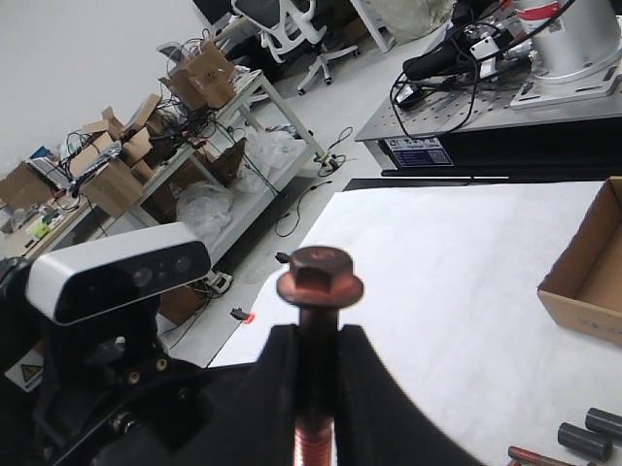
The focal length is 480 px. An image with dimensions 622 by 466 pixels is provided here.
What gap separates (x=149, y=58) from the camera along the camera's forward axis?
3.589 metres

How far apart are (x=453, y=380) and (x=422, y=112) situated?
1.505 ft

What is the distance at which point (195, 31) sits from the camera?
3742 mm

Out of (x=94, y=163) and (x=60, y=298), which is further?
(x=94, y=163)

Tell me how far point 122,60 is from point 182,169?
144.6cm

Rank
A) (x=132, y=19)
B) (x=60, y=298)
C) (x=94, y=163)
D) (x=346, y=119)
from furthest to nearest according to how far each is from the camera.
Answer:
(x=132, y=19) > (x=346, y=119) > (x=94, y=163) > (x=60, y=298)

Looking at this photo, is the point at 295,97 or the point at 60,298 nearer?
the point at 60,298

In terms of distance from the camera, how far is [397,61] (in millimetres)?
2917

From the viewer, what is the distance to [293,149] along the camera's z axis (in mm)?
2480

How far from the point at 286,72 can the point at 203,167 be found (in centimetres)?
182.5

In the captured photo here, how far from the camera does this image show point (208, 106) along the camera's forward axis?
7.567 feet

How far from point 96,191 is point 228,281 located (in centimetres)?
71.8

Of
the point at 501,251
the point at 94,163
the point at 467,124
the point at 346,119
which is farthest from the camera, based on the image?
the point at 346,119

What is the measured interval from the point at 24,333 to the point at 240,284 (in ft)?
6.760

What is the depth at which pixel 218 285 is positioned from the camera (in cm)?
229.7

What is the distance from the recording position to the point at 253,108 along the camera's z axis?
12.511 feet

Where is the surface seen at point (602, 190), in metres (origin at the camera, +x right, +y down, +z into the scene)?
(0.274, -0.022, 0.463)

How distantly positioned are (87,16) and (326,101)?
5.809 ft

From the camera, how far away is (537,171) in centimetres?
61.6

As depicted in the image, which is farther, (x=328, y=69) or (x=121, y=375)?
(x=328, y=69)

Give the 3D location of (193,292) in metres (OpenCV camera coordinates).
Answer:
(-0.583, 0.377, 2.285)

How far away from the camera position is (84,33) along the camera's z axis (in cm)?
336.6

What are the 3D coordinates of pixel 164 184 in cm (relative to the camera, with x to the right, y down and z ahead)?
(-79.6, -15.1, 252.0)
